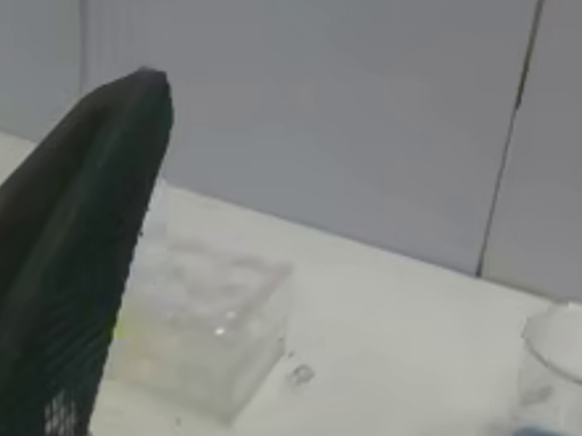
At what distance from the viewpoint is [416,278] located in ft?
2.382

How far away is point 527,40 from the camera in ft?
2.069

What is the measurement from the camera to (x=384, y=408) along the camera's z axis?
58.1cm

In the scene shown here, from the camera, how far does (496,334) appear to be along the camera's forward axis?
26.16 inches

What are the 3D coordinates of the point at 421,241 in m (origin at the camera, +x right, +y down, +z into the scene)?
(0.115, 0.020, 0.743)

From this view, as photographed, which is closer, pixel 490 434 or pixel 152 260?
pixel 490 434

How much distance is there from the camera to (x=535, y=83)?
641mm

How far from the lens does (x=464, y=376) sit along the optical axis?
2.024 ft

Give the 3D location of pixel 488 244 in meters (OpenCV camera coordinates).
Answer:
(0.168, 0.022, 0.717)

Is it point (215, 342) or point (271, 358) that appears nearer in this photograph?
point (215, 342)

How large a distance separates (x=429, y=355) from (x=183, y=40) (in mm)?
347

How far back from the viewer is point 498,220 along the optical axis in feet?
2.307

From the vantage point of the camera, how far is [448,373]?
618 millimetres

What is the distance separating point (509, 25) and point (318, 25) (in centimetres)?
15.9

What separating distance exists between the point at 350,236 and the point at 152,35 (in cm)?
25.0

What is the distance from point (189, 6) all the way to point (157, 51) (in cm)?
5.5

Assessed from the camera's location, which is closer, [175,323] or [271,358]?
[175,323]

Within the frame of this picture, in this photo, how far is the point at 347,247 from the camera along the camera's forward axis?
2.500 ft

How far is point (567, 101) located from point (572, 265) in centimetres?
14.2

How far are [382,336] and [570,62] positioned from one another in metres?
0.252

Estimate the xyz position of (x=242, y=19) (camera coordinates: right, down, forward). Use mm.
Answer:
(-39, -168, 729)
